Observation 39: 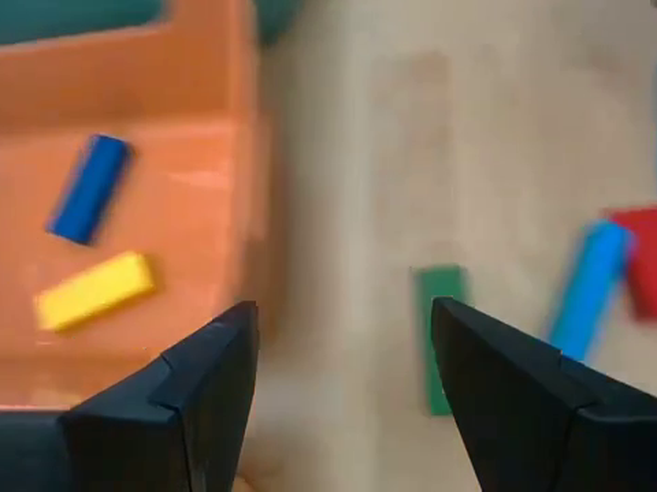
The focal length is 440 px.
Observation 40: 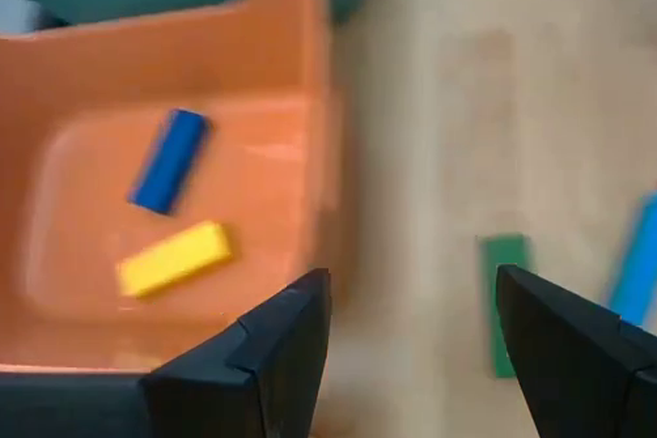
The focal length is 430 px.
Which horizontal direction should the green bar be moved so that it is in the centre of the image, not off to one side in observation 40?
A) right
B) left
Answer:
B) left
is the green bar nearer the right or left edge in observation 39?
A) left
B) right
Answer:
B) right
